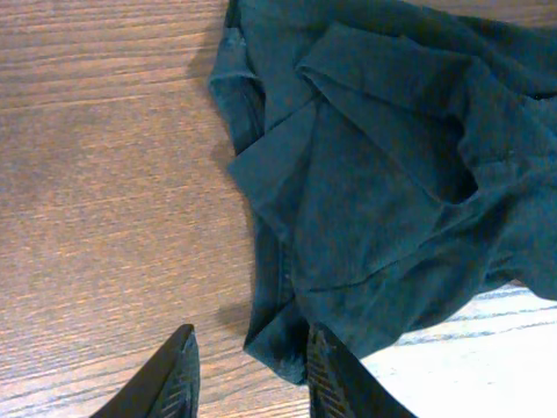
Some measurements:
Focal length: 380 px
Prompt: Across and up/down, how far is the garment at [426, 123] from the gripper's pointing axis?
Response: 9.5 cm right, then 2.4 cm up.

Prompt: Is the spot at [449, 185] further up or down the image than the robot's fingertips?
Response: Up.

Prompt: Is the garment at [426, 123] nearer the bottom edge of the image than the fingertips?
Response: No.

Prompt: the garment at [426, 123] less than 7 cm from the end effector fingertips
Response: No.

